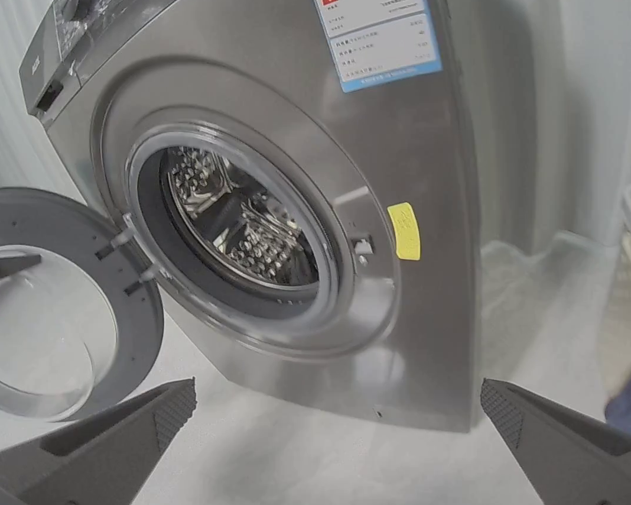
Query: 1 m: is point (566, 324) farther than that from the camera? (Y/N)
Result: N
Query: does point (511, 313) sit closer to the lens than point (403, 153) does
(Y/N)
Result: N
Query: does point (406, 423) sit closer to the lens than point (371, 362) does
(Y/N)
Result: N
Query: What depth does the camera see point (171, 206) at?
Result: The depth is 0.478 m.
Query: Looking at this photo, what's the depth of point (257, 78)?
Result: I'd say 0.209 m.
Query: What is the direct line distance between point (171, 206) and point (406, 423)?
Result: That's roughly 0.566 m.
